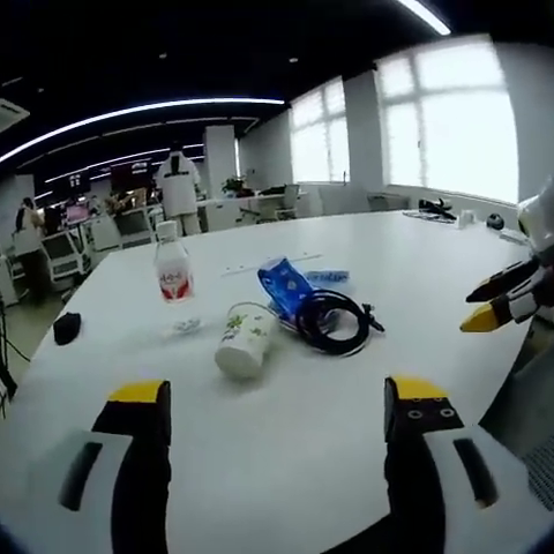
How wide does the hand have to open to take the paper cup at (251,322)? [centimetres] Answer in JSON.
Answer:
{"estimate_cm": 5.3}
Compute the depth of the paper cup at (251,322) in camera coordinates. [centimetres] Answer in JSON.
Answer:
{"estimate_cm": 28.6}
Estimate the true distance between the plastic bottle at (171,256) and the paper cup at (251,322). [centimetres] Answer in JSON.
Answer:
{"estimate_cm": 15.1}
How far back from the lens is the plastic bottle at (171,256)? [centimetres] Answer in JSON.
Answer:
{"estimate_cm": 32.5}
